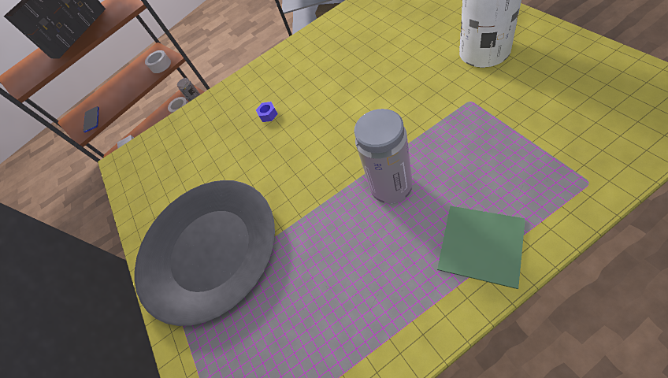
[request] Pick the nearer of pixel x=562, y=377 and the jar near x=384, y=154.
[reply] The jar near x=384, y=154.
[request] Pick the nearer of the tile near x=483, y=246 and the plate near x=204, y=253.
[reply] The tile.
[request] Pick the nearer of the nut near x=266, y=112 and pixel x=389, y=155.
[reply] Pixel x=389, y=155.
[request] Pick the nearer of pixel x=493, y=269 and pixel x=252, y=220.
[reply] Pixel x=493, y=269.
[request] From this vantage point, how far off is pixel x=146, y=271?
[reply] Approximately 513 millimetres.
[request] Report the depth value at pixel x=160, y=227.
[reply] Approximately 548 millimetres.
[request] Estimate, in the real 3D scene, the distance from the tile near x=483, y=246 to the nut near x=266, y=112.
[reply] Approximately 418 millimetres.
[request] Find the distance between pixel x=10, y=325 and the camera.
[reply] Approximately 517 millimetres.
